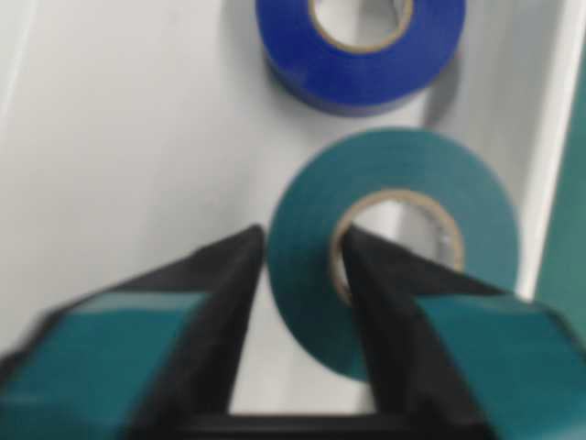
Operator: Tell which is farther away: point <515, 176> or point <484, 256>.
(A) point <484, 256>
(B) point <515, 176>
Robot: B
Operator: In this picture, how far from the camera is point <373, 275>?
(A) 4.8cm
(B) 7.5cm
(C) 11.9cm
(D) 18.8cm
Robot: C
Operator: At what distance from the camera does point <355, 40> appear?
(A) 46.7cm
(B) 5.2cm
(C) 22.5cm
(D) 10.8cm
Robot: C
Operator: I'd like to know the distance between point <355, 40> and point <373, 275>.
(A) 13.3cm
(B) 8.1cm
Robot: A
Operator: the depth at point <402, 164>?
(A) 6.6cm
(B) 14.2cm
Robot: B
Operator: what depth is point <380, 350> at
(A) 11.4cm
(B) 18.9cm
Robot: A
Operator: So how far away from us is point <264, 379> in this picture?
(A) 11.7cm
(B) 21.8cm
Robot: B
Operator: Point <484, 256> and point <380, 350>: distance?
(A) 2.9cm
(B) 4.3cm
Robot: B
